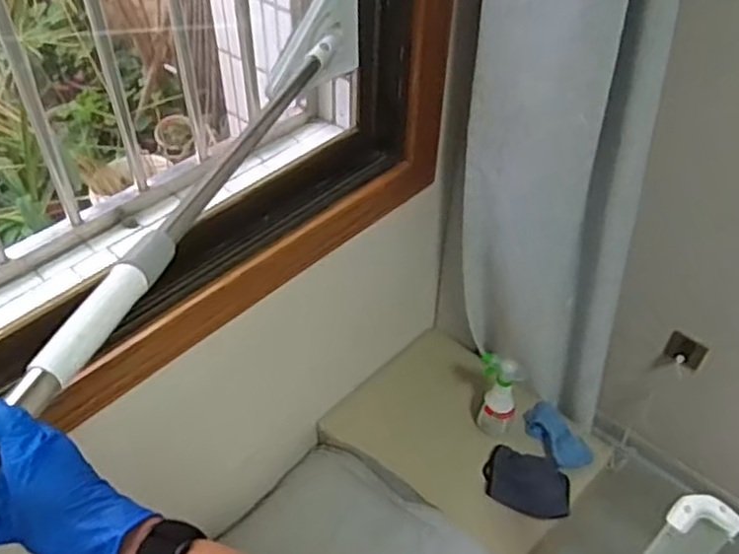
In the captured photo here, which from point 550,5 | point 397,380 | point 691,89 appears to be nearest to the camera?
point 550,5

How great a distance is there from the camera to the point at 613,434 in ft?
6.07

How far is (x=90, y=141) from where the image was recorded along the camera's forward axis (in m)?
2.49

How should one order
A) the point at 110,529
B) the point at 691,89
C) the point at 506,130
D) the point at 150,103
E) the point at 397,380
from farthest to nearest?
1. the point at 150,103
2. the point at 397,380
3. the point at 691,89
4. the point at 506,130
5. the point at 110,529

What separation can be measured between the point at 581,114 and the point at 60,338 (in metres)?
0.81

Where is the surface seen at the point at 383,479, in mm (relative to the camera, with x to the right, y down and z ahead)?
(27, 402, 1375)

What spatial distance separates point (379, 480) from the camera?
135.7 cm

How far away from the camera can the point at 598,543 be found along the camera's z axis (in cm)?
171.7

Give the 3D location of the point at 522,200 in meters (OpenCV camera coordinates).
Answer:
(0.268, -0.134, 1.218)

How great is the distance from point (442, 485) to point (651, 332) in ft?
2.04

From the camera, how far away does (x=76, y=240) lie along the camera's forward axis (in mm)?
1092

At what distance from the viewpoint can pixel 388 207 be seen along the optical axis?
1280mm

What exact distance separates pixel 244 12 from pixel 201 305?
1.580 feet

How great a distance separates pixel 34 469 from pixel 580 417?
129.5cm

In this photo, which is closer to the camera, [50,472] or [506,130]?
[50,472]

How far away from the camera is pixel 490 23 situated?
3.361 feet

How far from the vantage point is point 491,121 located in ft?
3.72

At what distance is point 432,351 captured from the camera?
5.349 feet

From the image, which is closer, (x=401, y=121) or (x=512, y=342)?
(x=401, y=121)

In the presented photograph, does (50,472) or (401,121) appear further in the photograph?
(401,121)

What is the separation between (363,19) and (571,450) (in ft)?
3.07

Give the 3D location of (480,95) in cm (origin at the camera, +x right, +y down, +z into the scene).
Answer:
(17.7, -29.3, 111.7)

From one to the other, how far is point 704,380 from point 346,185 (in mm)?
1011
